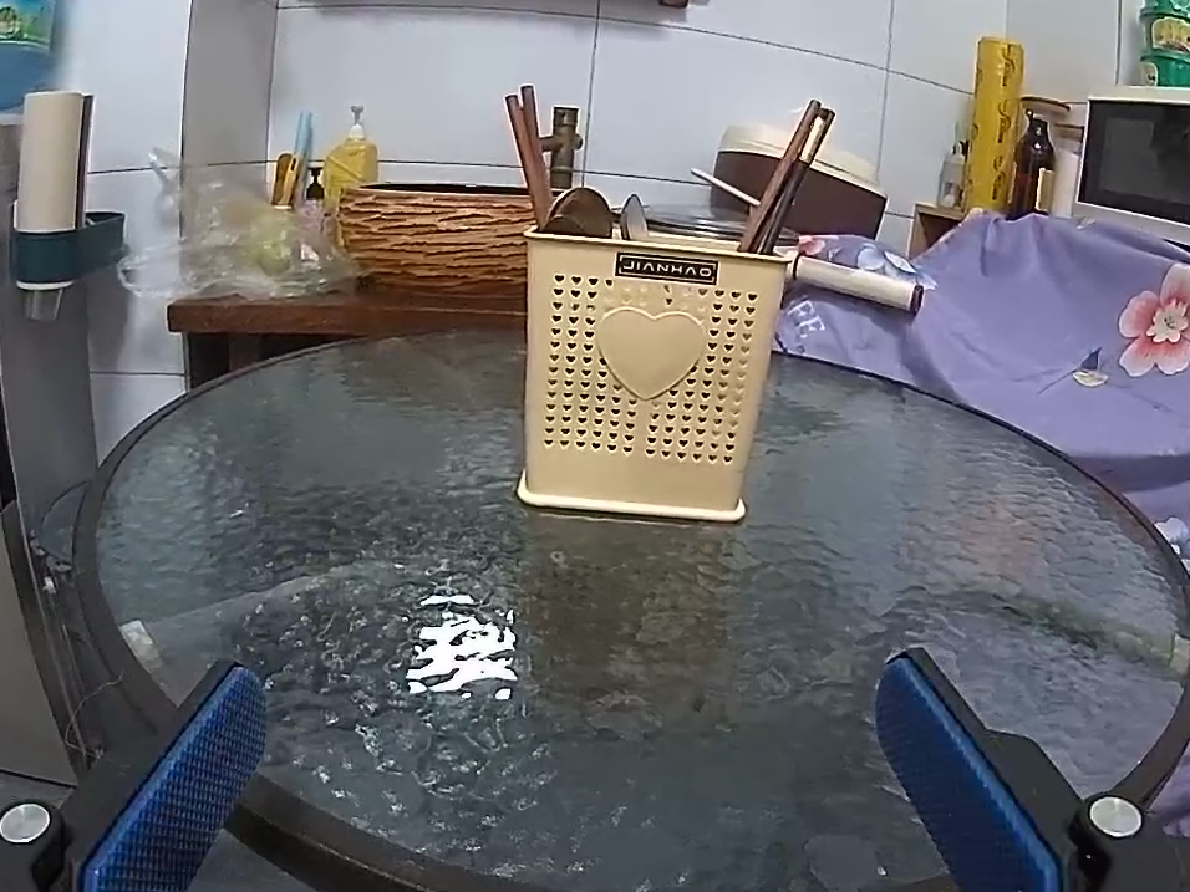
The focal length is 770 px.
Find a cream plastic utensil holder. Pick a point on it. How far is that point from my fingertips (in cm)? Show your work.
Where the fingertips would meet: at (572, 640), depth ≈ 13.1 cm
Cream plastic utensil holder: at (639, 377), depth ≈ 41.1 cm
Ahead = object depth - fingertip depth = 41.1 - 13.1 = 28.0 cm
Right of the fingertips ≈ 3.5 cm
Down from the fingertips ≈ -6.9 cm
Distance = √(ahead² + right² + down²) = √(28.0² + 3.5² + (-6.9)²) = 29.0 cm
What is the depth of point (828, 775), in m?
0.252
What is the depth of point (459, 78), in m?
1.264
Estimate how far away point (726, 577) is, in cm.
38.5
